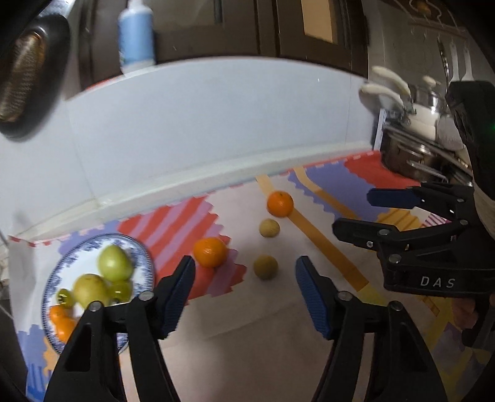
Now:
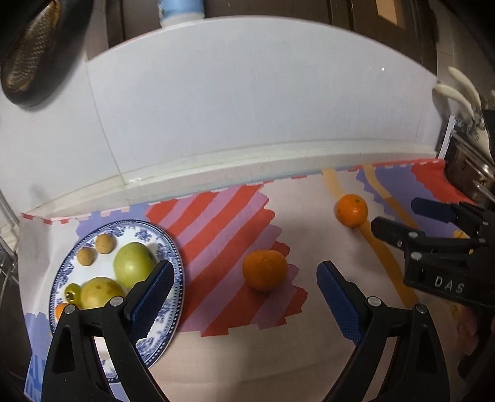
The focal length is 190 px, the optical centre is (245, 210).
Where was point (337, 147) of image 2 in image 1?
[268, 156]
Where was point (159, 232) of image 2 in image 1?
[130, 240]
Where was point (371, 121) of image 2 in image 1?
[296, 130]
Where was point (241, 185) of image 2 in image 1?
[190, 197]
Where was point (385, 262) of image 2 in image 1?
[314, 239]
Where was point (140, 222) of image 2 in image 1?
[114, 235]
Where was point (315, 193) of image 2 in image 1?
[250, 196]
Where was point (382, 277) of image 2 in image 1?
[312, 250]
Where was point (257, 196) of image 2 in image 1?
[203, 204]
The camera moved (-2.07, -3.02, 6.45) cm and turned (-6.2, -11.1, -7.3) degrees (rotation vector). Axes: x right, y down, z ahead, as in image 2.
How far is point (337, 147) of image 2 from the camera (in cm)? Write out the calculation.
In image 1: (268, 156)
Lens distortion: too large to triangulate
Depth ≈ 27.0 cm
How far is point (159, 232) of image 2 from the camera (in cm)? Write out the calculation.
In image 1: (130, 240)
Lens distortion: too large to triangulate
Depth ≈ 21.4 cm
